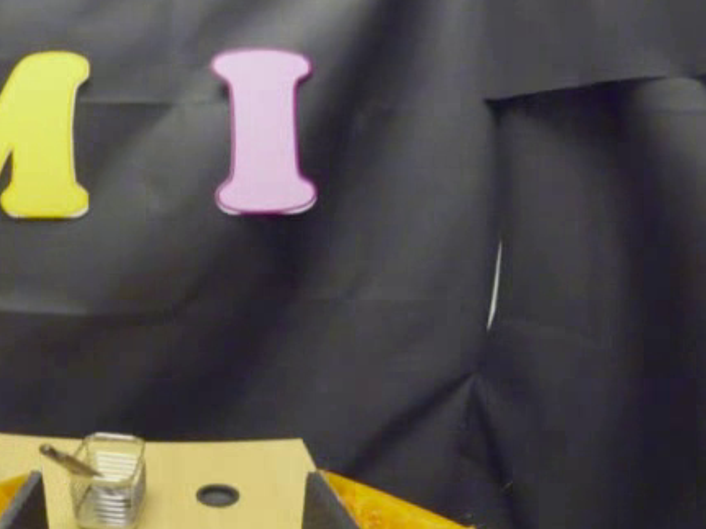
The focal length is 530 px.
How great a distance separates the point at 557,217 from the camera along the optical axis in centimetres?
77.9

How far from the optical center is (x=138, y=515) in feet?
1.666

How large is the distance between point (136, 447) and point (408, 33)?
0.864 meters

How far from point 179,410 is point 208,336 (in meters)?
0.171

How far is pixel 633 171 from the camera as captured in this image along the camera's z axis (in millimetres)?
629

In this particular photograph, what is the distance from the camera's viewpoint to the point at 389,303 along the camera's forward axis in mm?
932

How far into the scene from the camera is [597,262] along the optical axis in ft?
2.309

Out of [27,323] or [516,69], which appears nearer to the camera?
[27,323]

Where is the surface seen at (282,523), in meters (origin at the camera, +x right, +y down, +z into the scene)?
(-0.059, 0.350, 0.552)

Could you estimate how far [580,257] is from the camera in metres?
0.735

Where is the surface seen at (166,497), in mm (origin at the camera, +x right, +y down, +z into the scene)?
(-211, 341, 574)

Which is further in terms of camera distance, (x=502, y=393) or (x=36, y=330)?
(x=502, y=393)

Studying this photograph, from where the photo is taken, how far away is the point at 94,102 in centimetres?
73.5

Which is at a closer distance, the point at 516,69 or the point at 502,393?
the point at 516,69

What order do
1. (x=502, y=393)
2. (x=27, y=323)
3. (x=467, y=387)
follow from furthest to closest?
(x=467, y=387)
(x=502, y=393)
(x=27, y=323)

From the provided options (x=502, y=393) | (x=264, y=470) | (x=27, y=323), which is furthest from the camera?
(x=502, y=393)

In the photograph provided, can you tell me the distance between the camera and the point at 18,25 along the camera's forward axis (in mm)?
662

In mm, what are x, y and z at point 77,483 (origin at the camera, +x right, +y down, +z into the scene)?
(-277, 283, 471)

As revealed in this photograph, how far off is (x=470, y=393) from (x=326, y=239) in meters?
0.434

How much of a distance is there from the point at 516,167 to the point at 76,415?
90.8 centimetres

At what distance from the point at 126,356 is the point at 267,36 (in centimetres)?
66.9

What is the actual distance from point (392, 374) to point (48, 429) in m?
0.636

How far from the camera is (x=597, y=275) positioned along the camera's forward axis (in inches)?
27.64
